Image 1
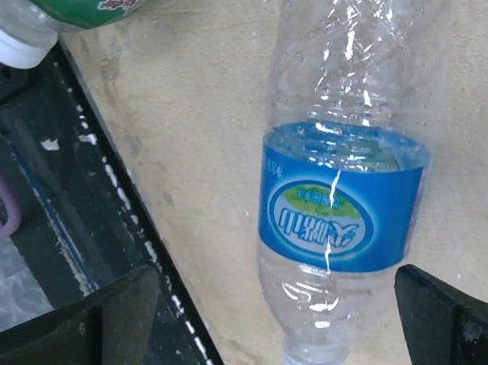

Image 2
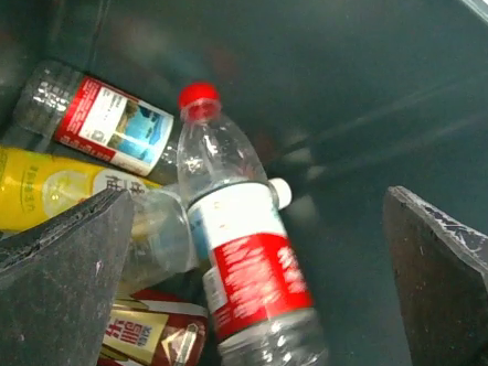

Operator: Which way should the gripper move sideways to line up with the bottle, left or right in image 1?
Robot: Right
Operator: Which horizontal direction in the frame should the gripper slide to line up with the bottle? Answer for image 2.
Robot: Left
